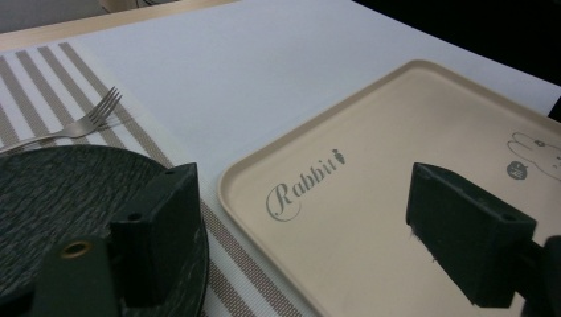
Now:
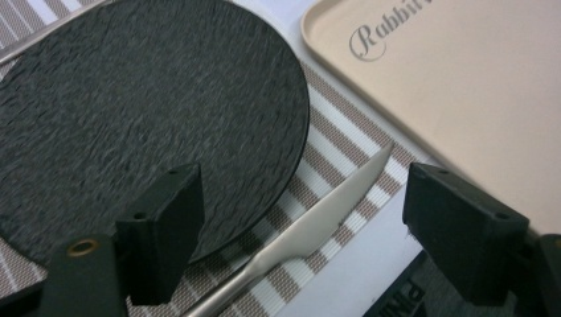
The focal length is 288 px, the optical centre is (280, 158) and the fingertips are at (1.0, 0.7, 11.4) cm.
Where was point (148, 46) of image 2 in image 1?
[55, 197]
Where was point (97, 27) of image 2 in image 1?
[3, 174]
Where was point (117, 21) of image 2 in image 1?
[27, 169]
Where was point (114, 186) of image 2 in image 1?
out of view
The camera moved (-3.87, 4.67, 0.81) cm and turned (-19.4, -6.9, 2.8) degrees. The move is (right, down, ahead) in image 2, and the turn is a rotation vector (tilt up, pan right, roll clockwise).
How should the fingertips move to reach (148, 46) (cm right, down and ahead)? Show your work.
In image 1: (55, 197)
Lens distortion: small
Without the rotation = (55, 197) rotated by (19.4, 6.9, -2.8) degrees = (105, 109)
Shift in y = 109 - 46 = 63 px
Pixels from centre = 109 - 158 = -49 px
Depth = (focal length * move down - pixels from centre * move ahead) / shift = (288 * 4.67 - (-49) * 0.81) / 63 = (1344.96 - (-39.69)) / 63 = 1384.65 / 63 = 22.0 cm
Right of the camera = (x - centre x) * depth / focal length = (148 - 280) * 22.0 / 288 = -10.1 cm
Down from the camera = (y - centre y) * depth / focal length = (46 - 158) * 22.0 / 288 = -8.6 cm
Offset = (right, down, depth) - fingertips = (-10.1, -8.6, 22.0) - (1.0, 0.7, 11.4) = (-11.1, -9.3, 10.6) cm
Would closing now pinch that exact spot? no
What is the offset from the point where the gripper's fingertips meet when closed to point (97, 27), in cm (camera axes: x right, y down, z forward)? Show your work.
In image 1: (3, 174)
Lens distortion: small
Without the rotation = (3, 174) rotated by (19.4, 6.9, -2.8) degrees = (55, 90)
Shift in y = 90 - 27 = 63 px
Pixels from centre = 90 - 158 = -68 px
Depth = (focal length * move down - pixels from centre * move ahead) / shift = (288 * 4.67 - (-68) * 0.81) / 63 = (1344.96 - (-55.08)) / 63 = 1400.04 / 63 = 22.2 cm
Right of the camera ~ -14.3 cm
Down from the camera ~ -10.3 cm
Offset = (right, down, depth) - fingertips = (-14.3, -10.3, 22.2) - (1.0, 0.7, 11.4) = (-15.3, -11.0, 10.8) cm
Would closing now pinch that exact spot? no
